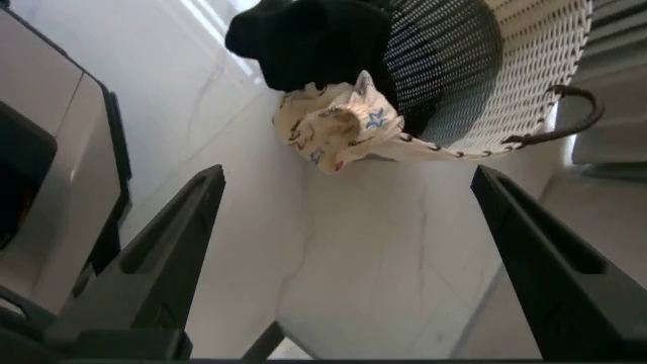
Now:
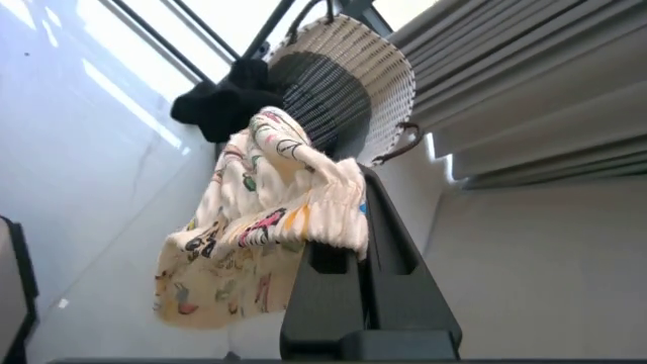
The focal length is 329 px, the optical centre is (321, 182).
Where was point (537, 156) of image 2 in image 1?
out of view
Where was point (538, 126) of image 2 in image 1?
out of view
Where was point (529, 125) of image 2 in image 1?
out of view
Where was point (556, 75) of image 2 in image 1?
out of view
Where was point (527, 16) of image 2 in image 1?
out of view
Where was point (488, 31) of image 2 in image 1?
out of view
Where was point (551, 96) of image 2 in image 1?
out of view
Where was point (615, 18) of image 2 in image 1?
out of view
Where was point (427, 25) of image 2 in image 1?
out of view
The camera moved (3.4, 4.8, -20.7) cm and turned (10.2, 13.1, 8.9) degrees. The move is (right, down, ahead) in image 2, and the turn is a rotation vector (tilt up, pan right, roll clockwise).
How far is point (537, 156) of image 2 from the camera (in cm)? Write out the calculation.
Same point in image 1: out of view, so can't triangulate
Estimated depth ≈ 147.0 cm
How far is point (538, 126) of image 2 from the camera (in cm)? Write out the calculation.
Same point in image 1: out of view, so can't triangulate
Estimated depth ≈ 142.8 cm
